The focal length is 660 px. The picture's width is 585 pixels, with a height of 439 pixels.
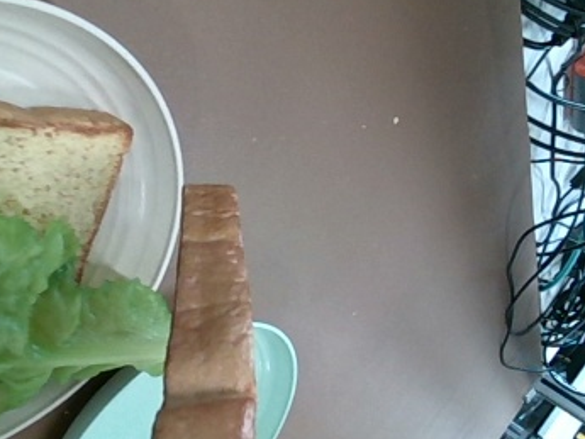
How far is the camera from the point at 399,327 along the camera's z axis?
2.149ft

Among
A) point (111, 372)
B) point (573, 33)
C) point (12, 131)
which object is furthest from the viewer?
point (573, 33)

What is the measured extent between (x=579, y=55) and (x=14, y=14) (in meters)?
0.577

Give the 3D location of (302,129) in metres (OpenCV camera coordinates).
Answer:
(0.005, -0.054, 0.396)

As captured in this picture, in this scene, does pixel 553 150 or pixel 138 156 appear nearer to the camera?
pixel 138 156

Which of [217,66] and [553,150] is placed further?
[553,150]

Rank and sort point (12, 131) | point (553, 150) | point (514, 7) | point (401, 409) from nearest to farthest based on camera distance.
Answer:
point (12, 131) < point (514, 7) < point (553, 150) < point (401, 409)

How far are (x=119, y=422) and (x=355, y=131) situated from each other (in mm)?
237

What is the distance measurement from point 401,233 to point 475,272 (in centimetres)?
22.1

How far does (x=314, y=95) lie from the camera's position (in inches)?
15.32

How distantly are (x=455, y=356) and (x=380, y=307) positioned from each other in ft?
0.940

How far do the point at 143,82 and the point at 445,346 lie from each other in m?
0.617

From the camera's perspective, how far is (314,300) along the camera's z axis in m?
0.504

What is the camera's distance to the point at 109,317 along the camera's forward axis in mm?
270

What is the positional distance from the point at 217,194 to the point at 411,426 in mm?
713

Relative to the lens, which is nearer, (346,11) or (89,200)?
(89,200)

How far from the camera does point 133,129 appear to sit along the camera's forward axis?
0.277m

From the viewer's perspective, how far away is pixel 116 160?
0.274 meters

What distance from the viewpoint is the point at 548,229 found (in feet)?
2.812

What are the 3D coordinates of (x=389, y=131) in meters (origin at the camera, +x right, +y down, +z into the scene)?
(0.067, -0.062, 0.469)

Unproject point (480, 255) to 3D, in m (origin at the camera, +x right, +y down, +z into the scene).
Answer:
(0.204, 0.039, 0.732)

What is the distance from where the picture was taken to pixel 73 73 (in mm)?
249

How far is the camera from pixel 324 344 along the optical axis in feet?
1.807
